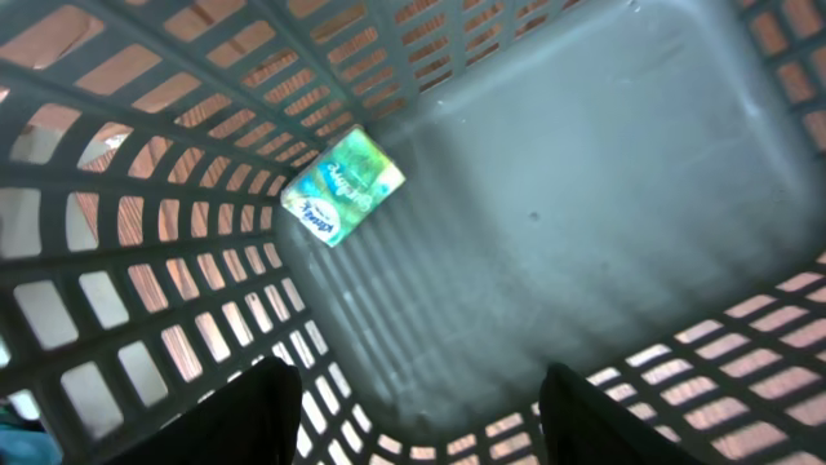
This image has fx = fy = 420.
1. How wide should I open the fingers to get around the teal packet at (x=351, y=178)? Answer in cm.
about 5.0 cm
